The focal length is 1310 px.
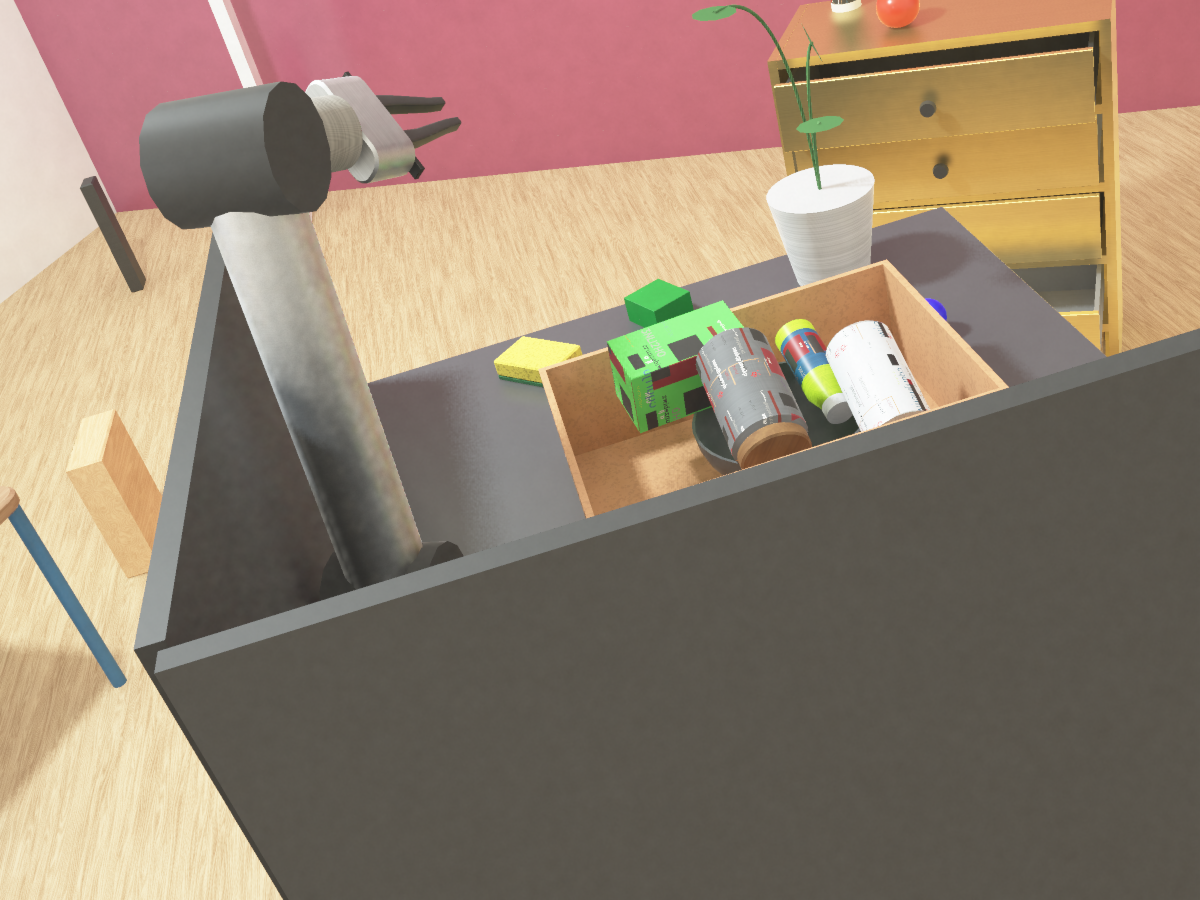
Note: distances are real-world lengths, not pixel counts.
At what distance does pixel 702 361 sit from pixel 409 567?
349 mm

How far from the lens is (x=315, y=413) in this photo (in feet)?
3.470

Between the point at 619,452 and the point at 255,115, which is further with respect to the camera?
the point at 619,452

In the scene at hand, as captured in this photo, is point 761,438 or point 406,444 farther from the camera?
point 406,444

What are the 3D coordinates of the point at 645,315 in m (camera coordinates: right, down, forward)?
(0.058, -0.171, 1.669)

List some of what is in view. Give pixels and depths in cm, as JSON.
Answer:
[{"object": "sponge", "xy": [532, 358], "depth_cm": 163.6}, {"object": "block", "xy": [657, 303], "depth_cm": 166.0}]

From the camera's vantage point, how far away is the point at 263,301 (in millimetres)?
1011

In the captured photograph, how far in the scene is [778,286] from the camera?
1.694 metres

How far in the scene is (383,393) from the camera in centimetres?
171.5

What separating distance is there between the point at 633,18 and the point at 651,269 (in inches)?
33.50

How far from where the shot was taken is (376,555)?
3.688 feet

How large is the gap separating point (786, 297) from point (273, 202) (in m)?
0.642

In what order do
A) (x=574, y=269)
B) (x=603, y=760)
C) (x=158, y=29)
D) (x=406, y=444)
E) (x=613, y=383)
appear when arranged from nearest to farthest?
(x=603, y=760) → (x=613, y=383) → (x=406, y=444) → (x=574, y=269) → (x=158, y=29)

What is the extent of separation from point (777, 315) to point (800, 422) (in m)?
0.258

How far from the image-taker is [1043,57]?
6.869 feet

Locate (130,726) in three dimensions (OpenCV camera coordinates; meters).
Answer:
(-0.861, 0.507, 2.400)

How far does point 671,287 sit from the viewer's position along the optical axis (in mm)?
1686

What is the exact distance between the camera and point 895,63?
2473 millimetres
